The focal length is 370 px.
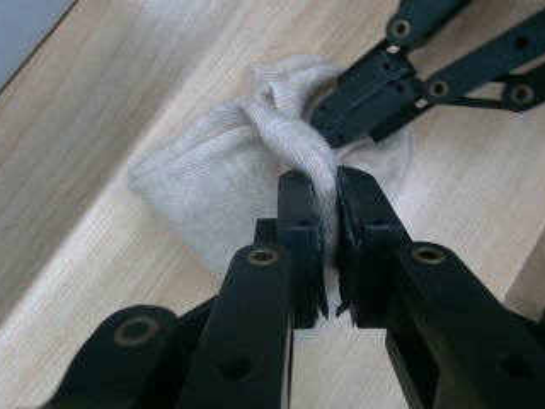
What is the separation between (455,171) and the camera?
169mm

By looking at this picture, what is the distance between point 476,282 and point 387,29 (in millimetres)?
83

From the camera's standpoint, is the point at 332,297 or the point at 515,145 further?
the point at 515,145

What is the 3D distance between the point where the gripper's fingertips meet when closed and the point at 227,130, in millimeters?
37

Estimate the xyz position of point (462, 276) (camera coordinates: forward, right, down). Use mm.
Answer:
(66, 35, 13)

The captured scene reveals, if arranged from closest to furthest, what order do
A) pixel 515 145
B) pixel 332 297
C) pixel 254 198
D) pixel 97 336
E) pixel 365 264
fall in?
pixel 97 336, pixel 365 264, pixel 332 297, pixel 254 198, pixel 515 145

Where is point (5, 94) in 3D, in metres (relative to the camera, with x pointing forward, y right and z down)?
(0.134, -0.092, -0.038)

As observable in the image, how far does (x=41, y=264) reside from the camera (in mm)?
136

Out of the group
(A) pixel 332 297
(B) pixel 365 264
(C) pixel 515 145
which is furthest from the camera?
(C) pixel 515 145

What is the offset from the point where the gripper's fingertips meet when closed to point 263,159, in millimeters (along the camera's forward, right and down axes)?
(17, -15, -10)

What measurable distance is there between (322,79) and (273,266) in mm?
92

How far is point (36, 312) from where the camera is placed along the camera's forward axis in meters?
0.136

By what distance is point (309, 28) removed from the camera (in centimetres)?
15.5

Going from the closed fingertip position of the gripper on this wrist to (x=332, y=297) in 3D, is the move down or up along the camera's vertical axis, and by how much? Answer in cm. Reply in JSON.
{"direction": "down", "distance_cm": 3.0}

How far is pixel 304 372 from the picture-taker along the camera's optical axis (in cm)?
15.5

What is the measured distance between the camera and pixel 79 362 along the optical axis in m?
0.055

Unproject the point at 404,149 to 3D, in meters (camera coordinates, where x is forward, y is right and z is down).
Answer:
(0.159, 0.058, -0.024)

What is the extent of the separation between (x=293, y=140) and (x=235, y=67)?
0.063 m

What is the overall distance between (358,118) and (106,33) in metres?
0.098

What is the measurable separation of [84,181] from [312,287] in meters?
0.099

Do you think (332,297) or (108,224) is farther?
(108,224)

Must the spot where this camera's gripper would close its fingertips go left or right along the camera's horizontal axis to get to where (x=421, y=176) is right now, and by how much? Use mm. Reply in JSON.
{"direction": "right", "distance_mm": 56}

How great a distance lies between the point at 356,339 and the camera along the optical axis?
0.160 metres

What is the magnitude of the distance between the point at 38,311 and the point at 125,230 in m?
0.040

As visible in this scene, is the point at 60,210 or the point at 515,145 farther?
the point at 515,145

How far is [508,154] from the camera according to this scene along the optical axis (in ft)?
0.572

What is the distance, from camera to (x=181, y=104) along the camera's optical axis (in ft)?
0.476
